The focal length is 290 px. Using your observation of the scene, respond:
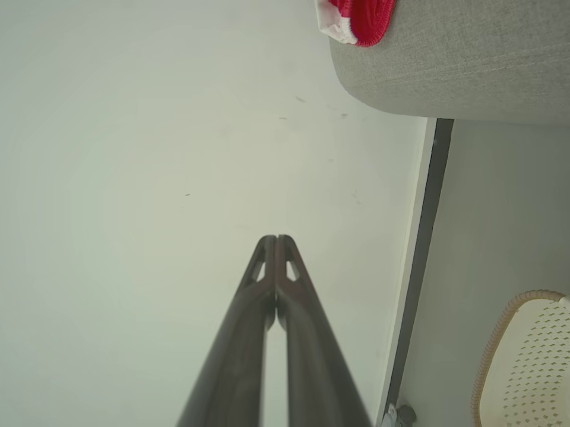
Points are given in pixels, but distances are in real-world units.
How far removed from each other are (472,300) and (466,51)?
59.2 centimetres

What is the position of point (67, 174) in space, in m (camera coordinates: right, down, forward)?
(-0.441, -0.081, 0.590)

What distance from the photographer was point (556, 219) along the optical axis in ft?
1.41

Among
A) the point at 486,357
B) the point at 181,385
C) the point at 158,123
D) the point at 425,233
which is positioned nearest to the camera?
the point at 486,357

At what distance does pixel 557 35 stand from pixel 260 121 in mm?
505

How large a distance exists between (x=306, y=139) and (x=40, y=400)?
3.499 feet

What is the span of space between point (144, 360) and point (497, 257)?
91.4 cm

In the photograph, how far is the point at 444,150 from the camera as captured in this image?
25.26 inches

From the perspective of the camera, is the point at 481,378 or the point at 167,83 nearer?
the point at 481,378

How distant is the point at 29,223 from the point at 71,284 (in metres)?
0.17

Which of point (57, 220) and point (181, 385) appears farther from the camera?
point (181, 385)

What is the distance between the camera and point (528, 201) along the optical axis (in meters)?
0.47

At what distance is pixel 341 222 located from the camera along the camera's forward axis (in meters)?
0.69

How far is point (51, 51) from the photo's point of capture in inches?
20.17

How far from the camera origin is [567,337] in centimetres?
36.4

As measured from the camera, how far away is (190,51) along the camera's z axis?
54.1 centimetres

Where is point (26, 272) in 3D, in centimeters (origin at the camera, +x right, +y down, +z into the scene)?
(-60.0, 13.6, 64.9)

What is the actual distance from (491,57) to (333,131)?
446 millimetres

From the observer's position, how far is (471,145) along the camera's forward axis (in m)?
0.60

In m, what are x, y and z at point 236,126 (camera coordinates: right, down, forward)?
(-0.097, -0.175, 0.595)

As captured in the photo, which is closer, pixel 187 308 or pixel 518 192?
pixel 518 192

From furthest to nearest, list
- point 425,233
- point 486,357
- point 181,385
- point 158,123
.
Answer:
1. point 181,385
2. point 425,233
3. point 158,123
4. point 486,357

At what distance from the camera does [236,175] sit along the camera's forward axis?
63.0 cm
